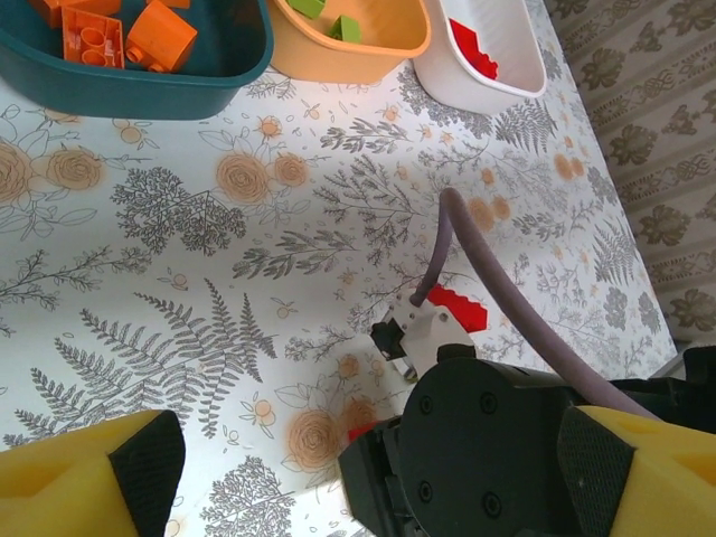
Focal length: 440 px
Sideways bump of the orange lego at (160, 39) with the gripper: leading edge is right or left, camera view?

Left.

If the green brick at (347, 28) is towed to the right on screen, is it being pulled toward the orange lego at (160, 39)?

No.

